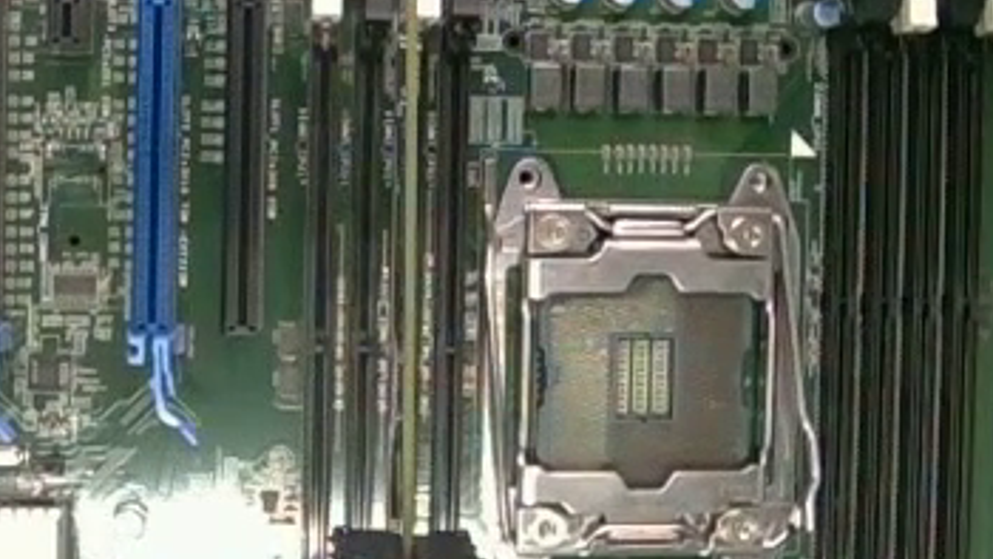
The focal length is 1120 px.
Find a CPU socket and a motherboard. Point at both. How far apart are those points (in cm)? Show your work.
CPU socket: pixel (648, 421), depth ≈ 26.7 cm
Motherboard: pixel (214, 168), depth ≈ 26.5 cm
Gap in the image plane ≈ 12.0 cm
Depth gap = 26.7 - 26.5 = 0.2 cm
Distance = √(gap in the image plane² + depth gap²) = √(12.0² + 0.2²) = 12.0 cm
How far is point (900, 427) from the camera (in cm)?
27.0
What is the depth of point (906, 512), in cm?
26.8
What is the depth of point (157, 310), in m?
0.255
